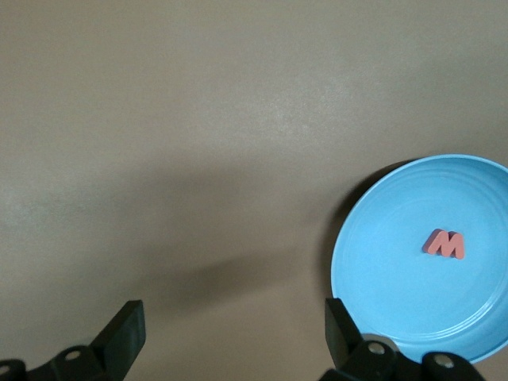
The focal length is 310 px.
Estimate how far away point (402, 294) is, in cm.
28.7
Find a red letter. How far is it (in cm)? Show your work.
Position in the image: (445, 244)
Edge pixels: (426, 241), (463, 246)
Apparent size = √((463 − 426)² + (246 − 241)²) = 37 px
Real size ≈ 3.3 cm
Depth = focal length × real size ÷ apparent size = 310 × 3.3 ÷ 37 = 27.6 cm
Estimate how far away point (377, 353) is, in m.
0.101
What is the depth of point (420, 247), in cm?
28.2
